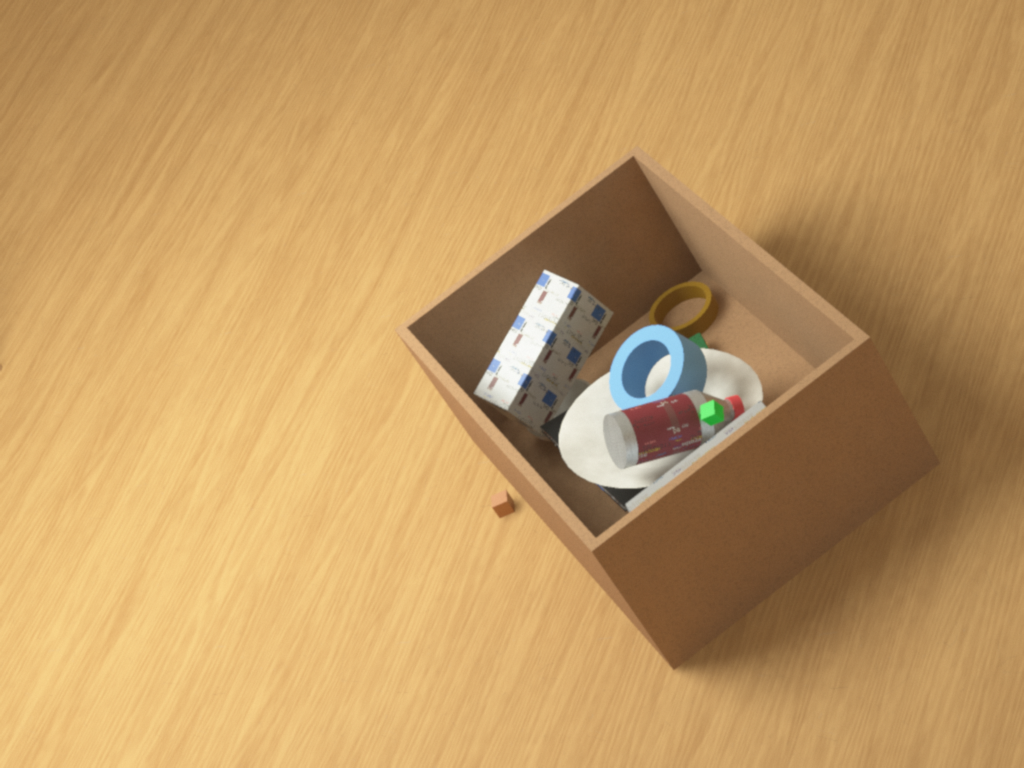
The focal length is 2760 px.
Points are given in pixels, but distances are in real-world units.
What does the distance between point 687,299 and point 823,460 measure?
22.37 inches

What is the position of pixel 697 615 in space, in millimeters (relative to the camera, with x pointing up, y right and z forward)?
(-269, 216, 3207)

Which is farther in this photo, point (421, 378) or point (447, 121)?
point (447, 121)

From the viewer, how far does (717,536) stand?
3167 mm

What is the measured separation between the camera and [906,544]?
3.193m

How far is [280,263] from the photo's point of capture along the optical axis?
13.936 ft

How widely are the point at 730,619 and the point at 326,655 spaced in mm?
591

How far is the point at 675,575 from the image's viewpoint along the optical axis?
316.7cm

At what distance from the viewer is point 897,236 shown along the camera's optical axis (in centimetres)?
358.9

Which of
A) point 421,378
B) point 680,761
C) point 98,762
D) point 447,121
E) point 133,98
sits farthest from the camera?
point 133,98

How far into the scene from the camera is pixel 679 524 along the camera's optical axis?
3.136m

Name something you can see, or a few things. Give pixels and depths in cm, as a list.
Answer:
- cube (712, 413): 324.9 cm

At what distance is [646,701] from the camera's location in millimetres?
3215

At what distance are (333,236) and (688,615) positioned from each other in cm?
123.8

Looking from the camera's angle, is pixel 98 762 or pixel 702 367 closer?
pixel 702 367

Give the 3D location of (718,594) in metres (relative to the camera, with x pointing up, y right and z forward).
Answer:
(-0.245, 0.240, 3.206)

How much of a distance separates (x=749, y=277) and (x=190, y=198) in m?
1.352

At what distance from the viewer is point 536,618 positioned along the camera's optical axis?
3.405m
